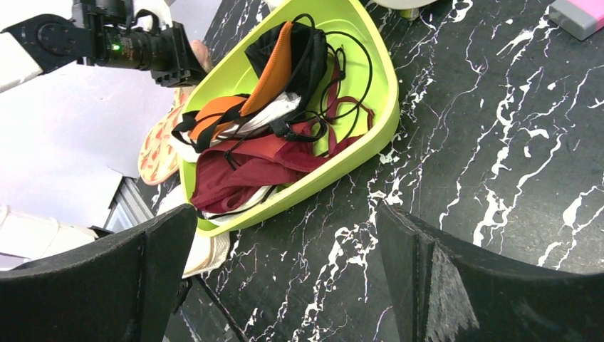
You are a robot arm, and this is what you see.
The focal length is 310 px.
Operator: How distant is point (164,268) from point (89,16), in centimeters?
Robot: 44.5 cm
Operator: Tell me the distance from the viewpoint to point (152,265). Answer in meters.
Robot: 0.101 m
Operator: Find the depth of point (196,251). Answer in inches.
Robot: 19.5 in
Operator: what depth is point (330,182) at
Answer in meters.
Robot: 0.377 m
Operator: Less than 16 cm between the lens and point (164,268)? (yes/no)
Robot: Yes
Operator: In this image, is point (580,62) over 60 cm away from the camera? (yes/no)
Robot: No
